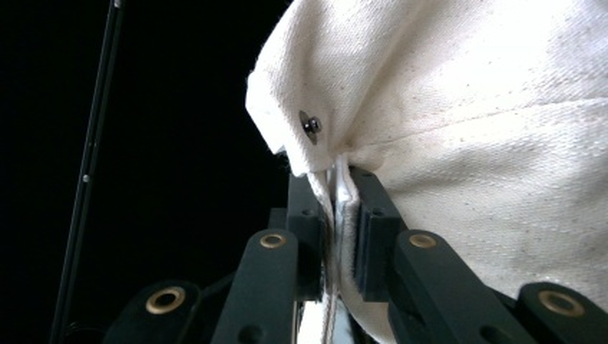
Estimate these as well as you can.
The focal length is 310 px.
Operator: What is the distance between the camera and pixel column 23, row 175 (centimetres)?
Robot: About 87.4 cm.
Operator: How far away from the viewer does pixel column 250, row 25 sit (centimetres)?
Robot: About 110.3 cm.
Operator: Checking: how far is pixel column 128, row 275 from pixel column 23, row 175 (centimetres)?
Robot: About 43.0 cm.
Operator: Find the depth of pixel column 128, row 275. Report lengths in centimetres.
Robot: About 104.3 cm.
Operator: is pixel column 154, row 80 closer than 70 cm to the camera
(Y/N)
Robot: N.
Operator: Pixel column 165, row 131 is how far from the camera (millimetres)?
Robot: About 1026 mm.
